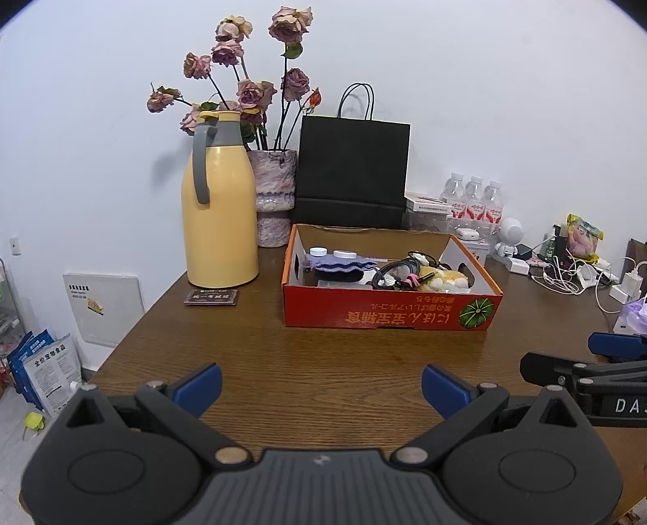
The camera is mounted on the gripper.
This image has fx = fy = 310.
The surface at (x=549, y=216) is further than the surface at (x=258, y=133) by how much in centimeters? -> 14.1
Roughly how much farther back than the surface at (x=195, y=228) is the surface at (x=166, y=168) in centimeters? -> 30.2
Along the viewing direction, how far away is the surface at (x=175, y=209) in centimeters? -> 82.8
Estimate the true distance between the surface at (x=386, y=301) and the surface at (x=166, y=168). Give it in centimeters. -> 74.2
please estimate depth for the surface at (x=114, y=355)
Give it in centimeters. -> 32.7
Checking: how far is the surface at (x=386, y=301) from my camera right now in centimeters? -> 40.2
